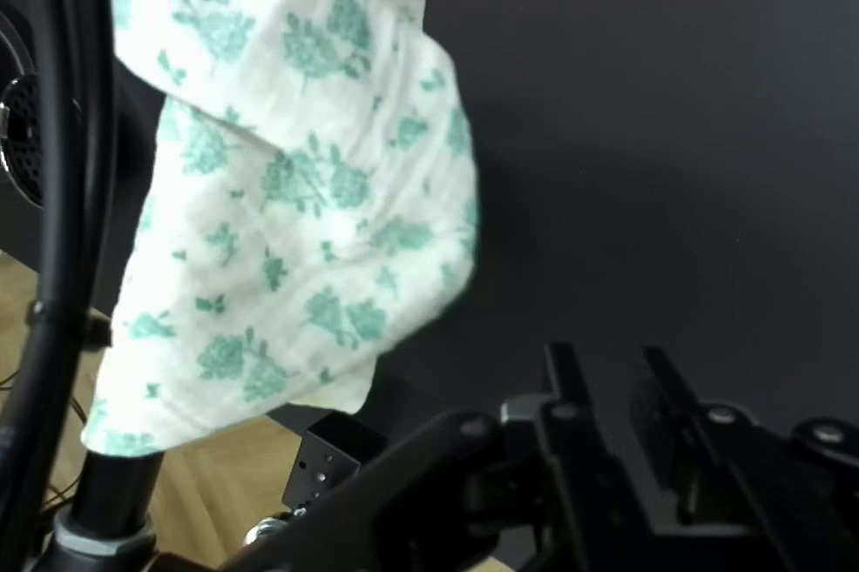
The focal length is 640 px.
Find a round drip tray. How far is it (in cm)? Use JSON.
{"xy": [24, 157], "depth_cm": 44.8}
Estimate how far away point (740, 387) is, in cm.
34.7
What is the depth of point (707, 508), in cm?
11.6
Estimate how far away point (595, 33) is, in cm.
32.7
